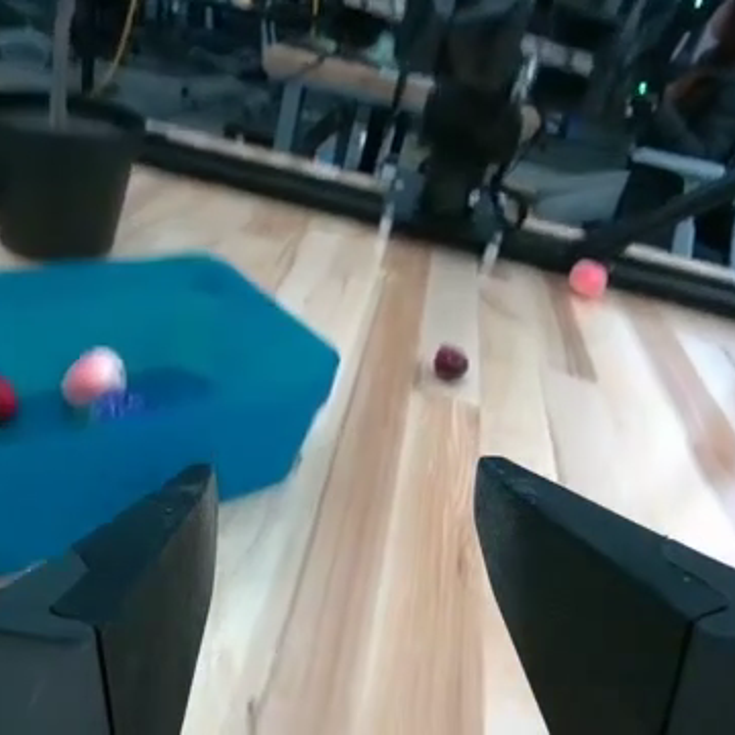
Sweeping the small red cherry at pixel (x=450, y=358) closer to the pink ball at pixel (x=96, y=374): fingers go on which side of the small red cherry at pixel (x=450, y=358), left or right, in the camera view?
Right
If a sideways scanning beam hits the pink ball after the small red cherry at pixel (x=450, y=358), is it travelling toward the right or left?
Left
